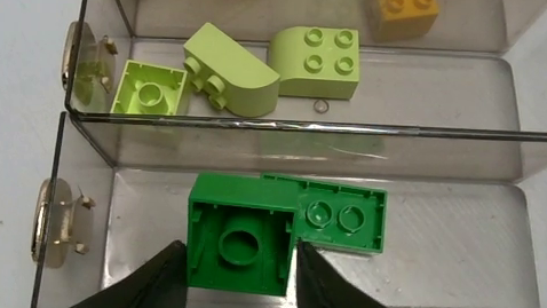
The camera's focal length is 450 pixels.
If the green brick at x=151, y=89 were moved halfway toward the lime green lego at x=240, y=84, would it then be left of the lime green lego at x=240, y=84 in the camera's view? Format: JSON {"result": "yes"}
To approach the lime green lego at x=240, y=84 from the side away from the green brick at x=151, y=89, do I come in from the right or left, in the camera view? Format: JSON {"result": "right"}
